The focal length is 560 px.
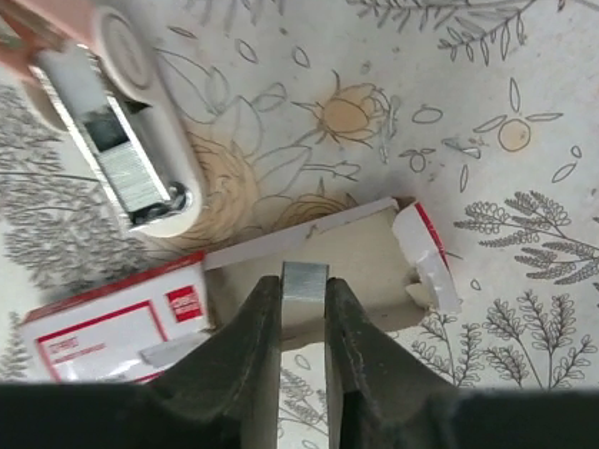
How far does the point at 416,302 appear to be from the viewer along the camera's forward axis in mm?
173

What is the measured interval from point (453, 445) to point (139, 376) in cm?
16.8

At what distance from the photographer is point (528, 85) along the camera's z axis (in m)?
0.154

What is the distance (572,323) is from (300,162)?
0.102m

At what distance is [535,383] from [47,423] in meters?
0.188

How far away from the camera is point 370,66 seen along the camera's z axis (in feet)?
0.514

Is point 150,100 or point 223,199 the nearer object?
point 150,100

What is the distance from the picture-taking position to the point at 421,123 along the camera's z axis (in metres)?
0.161

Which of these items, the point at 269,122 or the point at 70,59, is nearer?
the point at 70,59

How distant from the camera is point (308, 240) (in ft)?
0.556

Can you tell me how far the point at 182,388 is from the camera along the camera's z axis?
0.251 feet

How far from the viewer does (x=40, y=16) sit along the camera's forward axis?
12.7 cm

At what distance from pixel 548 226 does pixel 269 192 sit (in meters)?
0.086

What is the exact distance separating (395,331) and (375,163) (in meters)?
0.053

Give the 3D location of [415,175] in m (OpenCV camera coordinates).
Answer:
(0.035, -0.015, 0.167)

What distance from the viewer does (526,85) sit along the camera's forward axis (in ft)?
0.506

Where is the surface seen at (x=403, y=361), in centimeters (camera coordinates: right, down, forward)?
(1.7, 2.2, 8.8)

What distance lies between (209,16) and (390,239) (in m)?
0.082

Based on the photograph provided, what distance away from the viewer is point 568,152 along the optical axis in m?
0.160

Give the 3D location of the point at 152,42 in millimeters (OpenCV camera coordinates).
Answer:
(-42, -52, 160)
